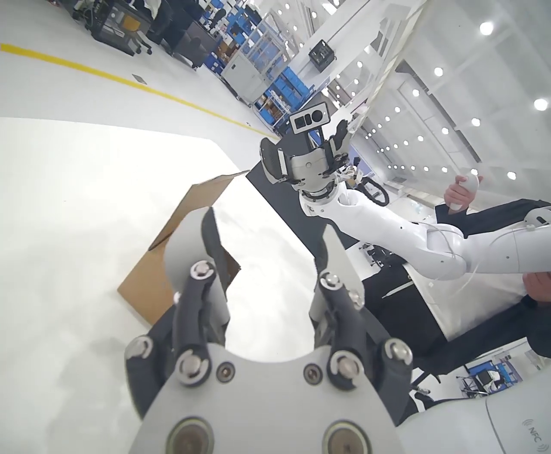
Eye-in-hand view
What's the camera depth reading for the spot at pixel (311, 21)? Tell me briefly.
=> The depth is 5.59 m.
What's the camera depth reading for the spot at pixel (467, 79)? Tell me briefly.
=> The depth is 3.84 m.
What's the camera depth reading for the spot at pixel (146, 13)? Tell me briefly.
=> The depth is 2.11 m.
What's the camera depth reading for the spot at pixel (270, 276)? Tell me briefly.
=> The depth is 0.45 m.
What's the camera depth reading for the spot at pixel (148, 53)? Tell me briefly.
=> The depth is 2.66 m.
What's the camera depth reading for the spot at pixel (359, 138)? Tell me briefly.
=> The depth is 6.72 m.
